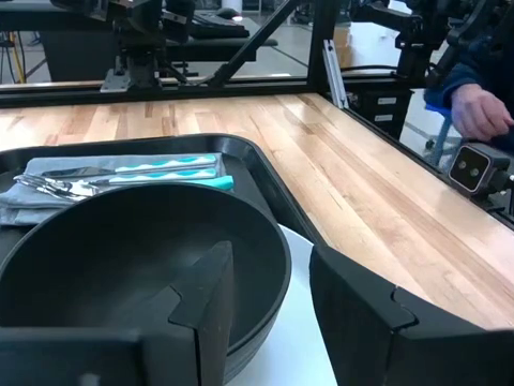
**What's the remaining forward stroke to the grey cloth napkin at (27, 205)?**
22.3 centimetres

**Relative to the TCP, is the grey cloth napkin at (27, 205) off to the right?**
No

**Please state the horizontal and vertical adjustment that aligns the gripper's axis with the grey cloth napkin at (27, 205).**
Left: 22.4 centimetres, down: 7.1 centimetres

